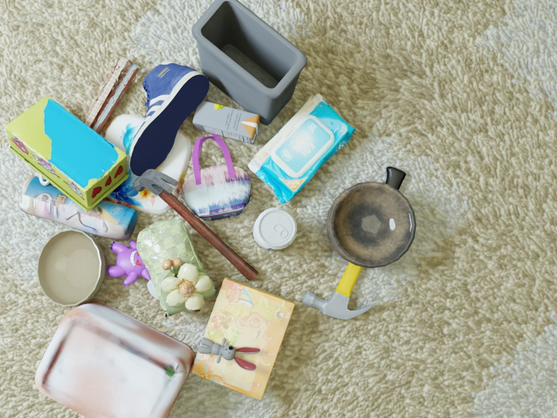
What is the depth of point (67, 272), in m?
1.111
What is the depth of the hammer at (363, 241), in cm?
112.8
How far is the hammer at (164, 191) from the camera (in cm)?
110.5
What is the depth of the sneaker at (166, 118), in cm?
112.7
